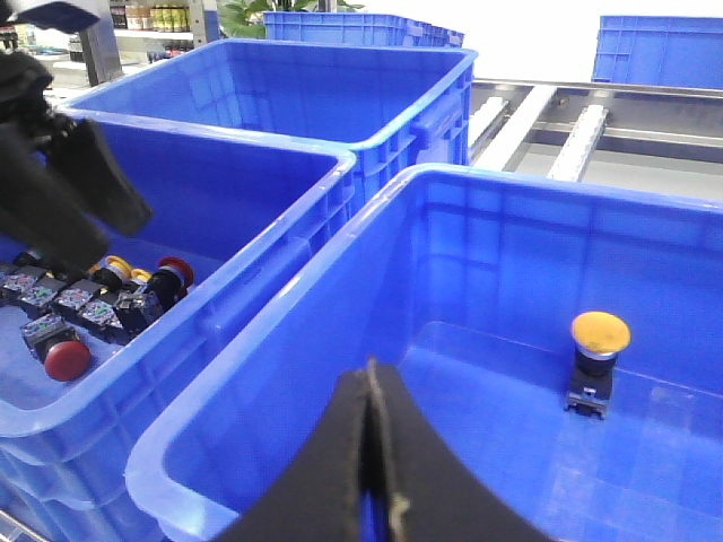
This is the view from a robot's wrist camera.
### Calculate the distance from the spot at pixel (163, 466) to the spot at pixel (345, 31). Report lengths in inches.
Around 58.3 in.

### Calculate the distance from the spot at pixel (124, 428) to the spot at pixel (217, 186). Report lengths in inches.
Around 12.2 in.

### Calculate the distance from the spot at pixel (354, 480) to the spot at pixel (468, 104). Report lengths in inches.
Around 26.8 in.

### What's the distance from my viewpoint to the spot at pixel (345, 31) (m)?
Around 1.532 m.

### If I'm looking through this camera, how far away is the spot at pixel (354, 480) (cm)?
Around 7.5 cm.

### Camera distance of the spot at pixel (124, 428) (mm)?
Around 302 mm.

